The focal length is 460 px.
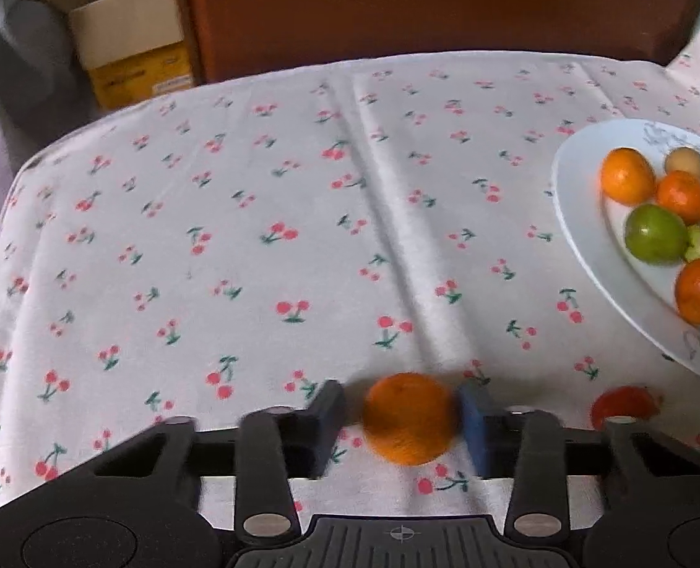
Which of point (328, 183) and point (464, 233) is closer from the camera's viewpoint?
point (464, 233)

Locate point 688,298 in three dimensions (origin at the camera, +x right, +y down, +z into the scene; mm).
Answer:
(146, 7, 162)

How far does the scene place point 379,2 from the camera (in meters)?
0.28

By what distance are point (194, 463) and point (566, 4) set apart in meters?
0.38

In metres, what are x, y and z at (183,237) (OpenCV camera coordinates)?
(-0.084, -0.023, 0.221)

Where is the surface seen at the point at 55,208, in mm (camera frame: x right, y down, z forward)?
(-182, -45, 239)

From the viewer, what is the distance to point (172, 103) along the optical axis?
0.939 feet

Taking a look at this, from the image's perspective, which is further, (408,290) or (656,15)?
(656,15)

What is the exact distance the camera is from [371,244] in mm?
213

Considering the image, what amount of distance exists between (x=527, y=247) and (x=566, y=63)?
0.692ft

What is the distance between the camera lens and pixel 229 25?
27.7 cm

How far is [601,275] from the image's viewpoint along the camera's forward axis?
178 mm

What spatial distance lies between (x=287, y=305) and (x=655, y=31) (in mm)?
397

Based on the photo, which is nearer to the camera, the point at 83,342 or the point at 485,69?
the point at 83,342

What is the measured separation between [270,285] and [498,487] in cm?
12.5

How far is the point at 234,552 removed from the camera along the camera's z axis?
0.191 ft

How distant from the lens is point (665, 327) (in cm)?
16.3

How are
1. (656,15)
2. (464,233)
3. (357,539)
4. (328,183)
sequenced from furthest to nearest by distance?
(656,15) > (328,183) > (464,233) > (357,539)

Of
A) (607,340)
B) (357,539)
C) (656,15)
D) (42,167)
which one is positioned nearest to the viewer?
(357,539)

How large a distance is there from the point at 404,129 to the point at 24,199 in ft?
0.83

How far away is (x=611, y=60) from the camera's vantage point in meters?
0.32

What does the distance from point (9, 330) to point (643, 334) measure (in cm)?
29.6

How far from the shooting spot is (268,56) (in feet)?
0.99
